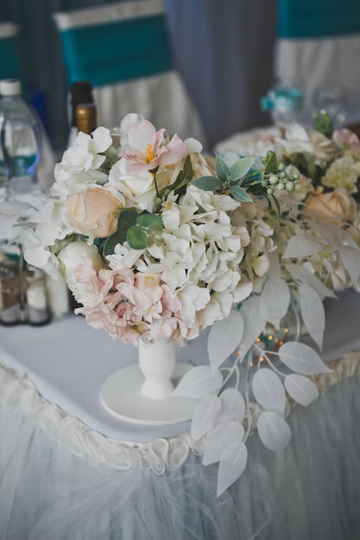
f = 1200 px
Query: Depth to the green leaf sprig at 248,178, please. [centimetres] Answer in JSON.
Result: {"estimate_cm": 181.3}
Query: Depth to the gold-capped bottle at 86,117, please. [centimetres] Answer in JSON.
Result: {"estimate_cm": 204.7}
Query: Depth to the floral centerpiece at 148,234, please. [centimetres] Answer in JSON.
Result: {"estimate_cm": 168.0}
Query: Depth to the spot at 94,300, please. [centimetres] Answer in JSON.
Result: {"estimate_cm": 172.3}
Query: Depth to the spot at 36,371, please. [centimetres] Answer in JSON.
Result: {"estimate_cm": 201.0}
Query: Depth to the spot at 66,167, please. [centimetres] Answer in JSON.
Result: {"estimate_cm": 178.0}
